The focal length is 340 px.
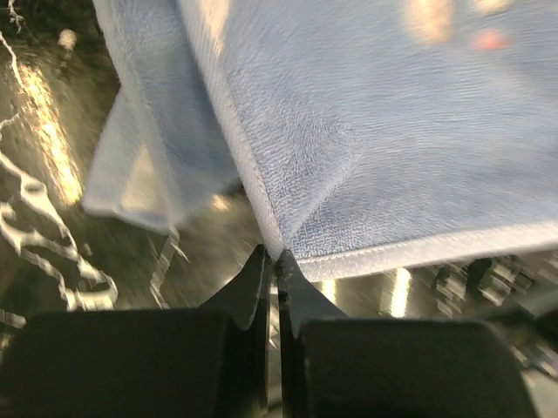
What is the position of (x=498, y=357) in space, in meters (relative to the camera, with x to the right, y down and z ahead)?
(0.021, 0.014, 0.032)

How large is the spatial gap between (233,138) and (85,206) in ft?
0.27

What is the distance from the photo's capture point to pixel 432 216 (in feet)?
0.58

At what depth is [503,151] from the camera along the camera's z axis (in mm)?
188

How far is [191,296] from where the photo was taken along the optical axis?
0.21 m

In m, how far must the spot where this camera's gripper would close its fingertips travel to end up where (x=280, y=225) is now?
0.01

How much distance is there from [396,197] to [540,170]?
0.303 ft

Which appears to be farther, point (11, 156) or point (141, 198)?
point (141, 198)

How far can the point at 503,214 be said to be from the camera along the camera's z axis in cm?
18.4

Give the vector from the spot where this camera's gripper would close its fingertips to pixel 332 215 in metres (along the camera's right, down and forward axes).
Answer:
(0.027, -0.018, 0.014)

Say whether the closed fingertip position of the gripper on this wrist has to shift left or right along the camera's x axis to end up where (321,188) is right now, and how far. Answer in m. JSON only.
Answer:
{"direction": "right", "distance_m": 0.021}

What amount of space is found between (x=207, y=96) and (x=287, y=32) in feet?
0.14

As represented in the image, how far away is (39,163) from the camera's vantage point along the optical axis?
148 mm

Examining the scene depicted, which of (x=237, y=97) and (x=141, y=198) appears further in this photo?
(x=141, y=198)

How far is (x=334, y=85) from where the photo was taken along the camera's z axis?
160mm

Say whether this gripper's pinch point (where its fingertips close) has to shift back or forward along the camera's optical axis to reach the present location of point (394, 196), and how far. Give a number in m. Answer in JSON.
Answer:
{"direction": "forward", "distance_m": 0.024}

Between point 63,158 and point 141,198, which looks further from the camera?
point 141,198

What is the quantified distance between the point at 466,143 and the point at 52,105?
20.1 centimetres

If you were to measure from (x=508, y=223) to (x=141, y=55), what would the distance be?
20.0 cm

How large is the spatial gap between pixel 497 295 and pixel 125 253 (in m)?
0.36

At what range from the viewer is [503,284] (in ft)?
1.15

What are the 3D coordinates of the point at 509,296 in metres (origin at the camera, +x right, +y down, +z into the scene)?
(0.251, 0.092, 0.368)

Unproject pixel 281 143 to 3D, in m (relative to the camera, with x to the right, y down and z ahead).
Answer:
(0.000, -0.031, 0.154)

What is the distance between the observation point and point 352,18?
0.497 ft

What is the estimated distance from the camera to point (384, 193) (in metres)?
0.17
